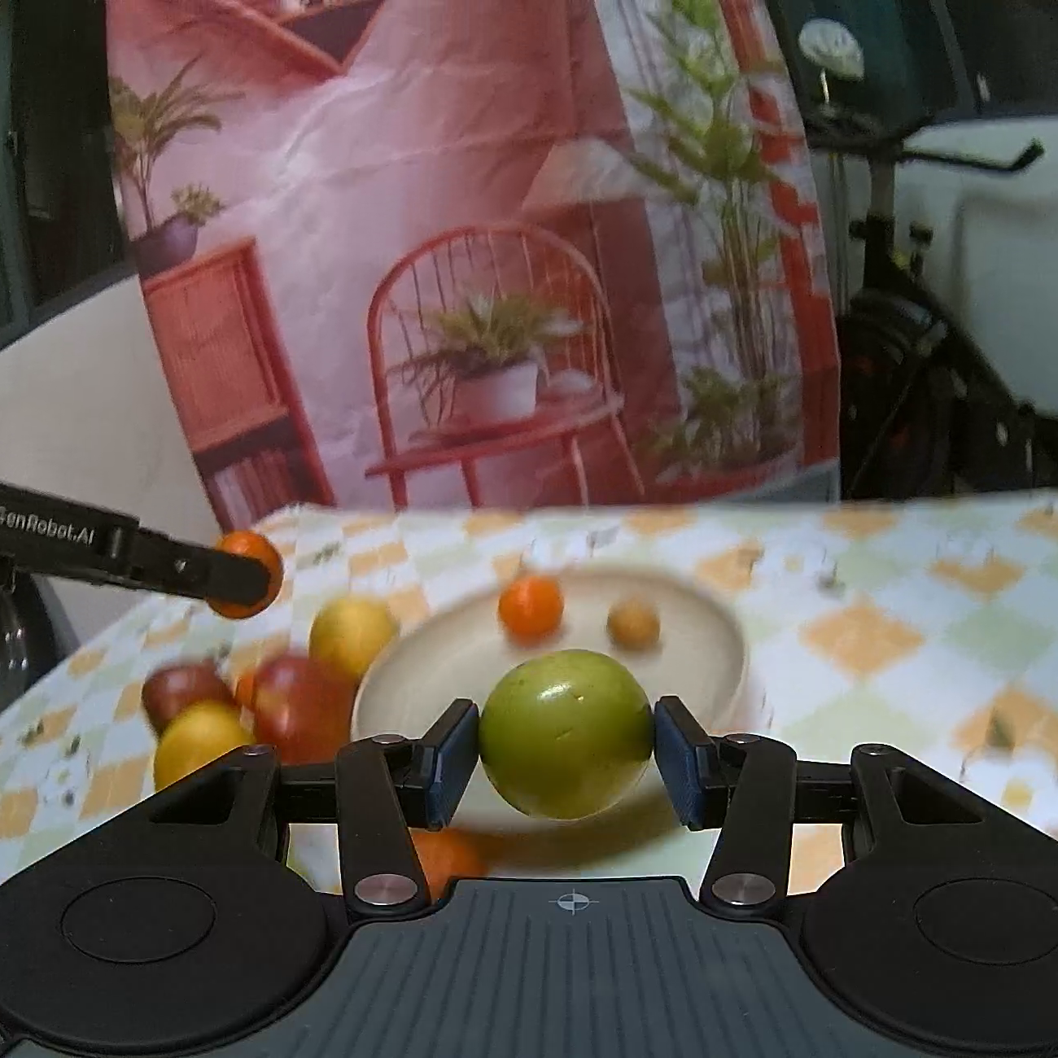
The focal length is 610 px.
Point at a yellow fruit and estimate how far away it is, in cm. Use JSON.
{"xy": [203, 732], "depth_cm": 25.2}
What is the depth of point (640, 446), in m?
1.103
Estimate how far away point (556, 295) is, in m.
0.946
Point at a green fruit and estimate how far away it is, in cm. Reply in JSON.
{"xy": [564, 740], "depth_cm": 12.6}
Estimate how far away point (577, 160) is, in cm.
85.7
